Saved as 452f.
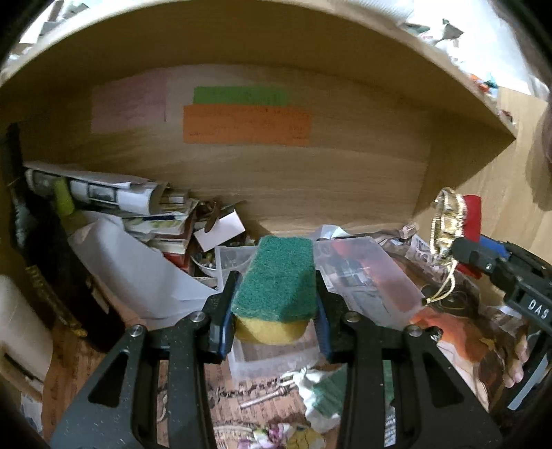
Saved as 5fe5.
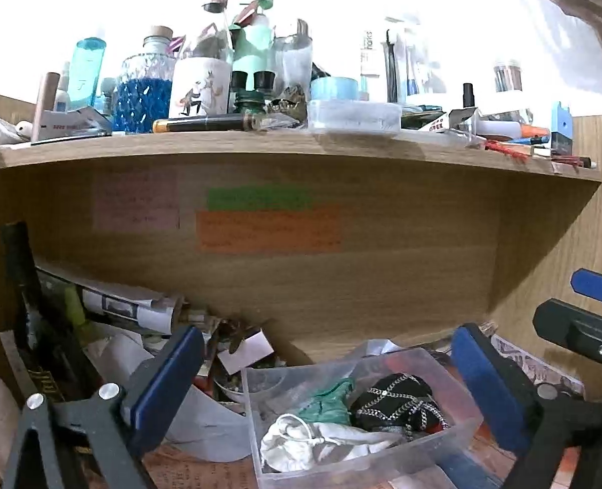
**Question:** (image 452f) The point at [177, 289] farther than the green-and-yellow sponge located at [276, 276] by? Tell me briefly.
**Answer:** Approximately 16.7 centimeters.

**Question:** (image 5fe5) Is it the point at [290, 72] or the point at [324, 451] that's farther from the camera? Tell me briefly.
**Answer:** Looks like the point at [290, 72].

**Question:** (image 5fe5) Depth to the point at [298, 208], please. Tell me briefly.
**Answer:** Somewhere near 43.7 centimeters.

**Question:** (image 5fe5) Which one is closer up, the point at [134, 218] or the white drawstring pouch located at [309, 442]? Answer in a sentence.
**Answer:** That would be the white drawstring pouch located at [309, 442].

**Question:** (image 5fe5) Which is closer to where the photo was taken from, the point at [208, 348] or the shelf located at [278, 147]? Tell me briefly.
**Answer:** Going with the shelf located at [278, 147].

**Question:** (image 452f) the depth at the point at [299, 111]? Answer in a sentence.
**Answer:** That's 30.7 centimeters.

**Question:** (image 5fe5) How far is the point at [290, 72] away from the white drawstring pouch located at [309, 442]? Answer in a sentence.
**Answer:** I'd say 35.3 centimeters.

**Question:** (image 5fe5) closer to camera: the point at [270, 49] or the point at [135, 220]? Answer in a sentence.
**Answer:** The point at [270, 49] sits closer.

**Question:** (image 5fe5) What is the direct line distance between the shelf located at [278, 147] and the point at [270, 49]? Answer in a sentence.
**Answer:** It's about 18.0 centimeters.

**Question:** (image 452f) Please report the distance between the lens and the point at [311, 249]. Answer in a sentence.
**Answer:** It's roughly 12.2 centimeters from the lens.

